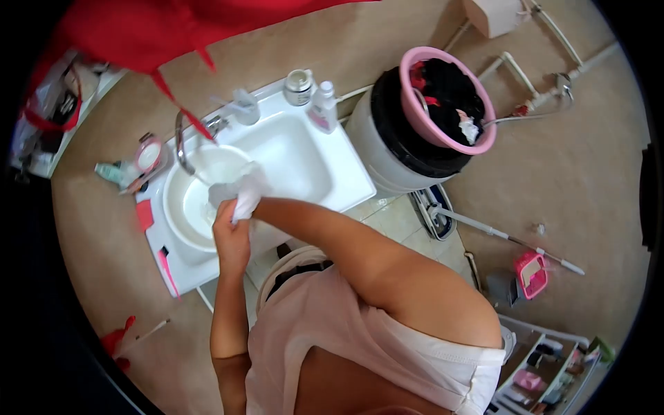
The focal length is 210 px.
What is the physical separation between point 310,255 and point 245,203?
19.7 centimetres

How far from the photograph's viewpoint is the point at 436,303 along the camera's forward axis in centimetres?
16.3

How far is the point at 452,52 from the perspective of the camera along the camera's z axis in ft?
2.492

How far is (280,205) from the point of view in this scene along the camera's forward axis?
37.4 centimetres

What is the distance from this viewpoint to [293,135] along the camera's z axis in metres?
0.738

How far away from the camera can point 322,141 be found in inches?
26.57

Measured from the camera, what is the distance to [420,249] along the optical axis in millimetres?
1396

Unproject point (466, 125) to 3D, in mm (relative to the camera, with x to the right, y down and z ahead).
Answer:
(453, -239, 590)

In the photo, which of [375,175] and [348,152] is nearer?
[348,152]

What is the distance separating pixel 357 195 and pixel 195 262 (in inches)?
22.22

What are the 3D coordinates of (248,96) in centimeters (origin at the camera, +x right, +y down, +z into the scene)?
(-24.8, -29.4, 54.2)

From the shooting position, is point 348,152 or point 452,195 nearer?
point 348,152

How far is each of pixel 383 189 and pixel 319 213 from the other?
63.5cm

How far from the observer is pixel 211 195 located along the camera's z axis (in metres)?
0.496

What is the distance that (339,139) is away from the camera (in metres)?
0.672

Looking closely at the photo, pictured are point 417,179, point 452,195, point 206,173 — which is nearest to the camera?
point 206,173

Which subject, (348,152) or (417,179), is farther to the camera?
(417,179)

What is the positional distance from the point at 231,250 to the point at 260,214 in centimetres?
11.5

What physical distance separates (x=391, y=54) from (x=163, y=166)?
0.961 m

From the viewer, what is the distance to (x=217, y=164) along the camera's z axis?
63.2 cm

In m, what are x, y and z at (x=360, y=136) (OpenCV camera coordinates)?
(0.119, -0.262, 0.897)

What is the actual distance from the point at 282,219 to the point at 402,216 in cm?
142.4

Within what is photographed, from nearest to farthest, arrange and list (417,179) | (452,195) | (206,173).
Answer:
(206,173), (417,179), (452,195)
